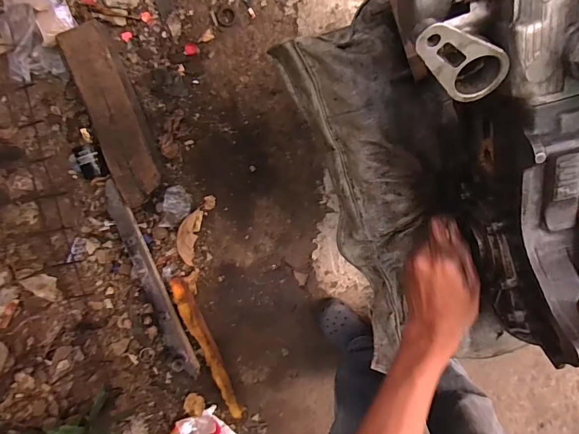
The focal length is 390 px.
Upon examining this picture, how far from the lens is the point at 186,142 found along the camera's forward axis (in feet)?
3.396

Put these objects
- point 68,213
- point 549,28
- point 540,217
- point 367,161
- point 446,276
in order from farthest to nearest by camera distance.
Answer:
point 68,213 > point 367,161 > point 446,276 > point 540,217 > point 549,28

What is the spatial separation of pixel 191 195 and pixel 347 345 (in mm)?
578

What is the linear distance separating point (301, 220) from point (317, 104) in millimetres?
573

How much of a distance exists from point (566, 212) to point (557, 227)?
0.049 ft

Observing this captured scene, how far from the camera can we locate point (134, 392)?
41.68 inches

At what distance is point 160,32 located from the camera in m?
0.991

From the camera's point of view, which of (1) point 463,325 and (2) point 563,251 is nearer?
(2) point 563,251

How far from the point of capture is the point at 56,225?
3.186ft

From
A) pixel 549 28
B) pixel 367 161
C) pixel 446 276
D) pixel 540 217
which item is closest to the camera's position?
pixel 549 28

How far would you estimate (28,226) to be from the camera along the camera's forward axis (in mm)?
936

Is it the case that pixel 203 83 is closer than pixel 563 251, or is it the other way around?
pixel 563 251

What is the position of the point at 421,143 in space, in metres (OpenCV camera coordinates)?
(0.168, -0.094, 0.490)

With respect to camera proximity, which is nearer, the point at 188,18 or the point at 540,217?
the point at 540,217

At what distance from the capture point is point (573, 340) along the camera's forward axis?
307mm

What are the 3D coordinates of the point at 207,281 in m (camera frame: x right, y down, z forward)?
(-0.226, 0.176, 1.071)

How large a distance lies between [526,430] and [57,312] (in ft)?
4.120

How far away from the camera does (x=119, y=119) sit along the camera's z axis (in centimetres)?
92.0

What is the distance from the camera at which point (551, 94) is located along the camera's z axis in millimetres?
268

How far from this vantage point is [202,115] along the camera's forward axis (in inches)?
40.87

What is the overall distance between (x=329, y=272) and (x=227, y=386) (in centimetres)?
40.5

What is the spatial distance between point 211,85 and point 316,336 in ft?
2.466

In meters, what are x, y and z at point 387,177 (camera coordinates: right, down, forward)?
(0.126, -0.052, 0.498)
